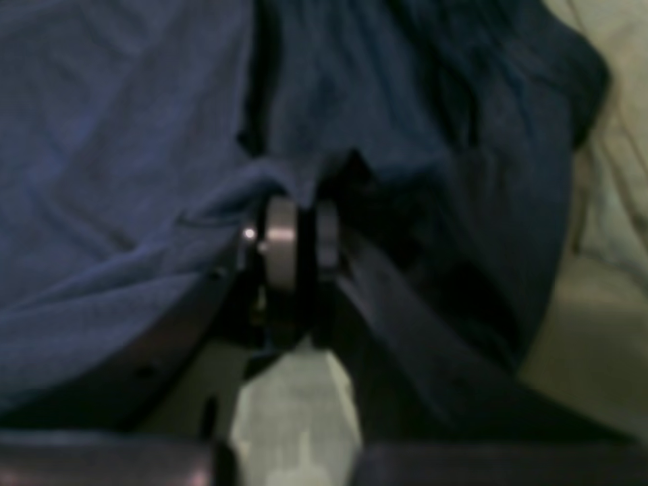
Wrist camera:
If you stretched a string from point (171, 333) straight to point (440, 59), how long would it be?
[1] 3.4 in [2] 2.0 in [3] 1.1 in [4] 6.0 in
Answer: 4
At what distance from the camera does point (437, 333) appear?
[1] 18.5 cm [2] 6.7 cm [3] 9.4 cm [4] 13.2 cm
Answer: 2
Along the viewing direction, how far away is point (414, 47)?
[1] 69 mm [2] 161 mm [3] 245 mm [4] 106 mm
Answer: 2
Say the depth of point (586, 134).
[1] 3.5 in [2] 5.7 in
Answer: 2
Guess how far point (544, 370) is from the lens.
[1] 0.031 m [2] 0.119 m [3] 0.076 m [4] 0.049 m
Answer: 2
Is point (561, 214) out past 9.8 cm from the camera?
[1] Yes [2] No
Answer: 1
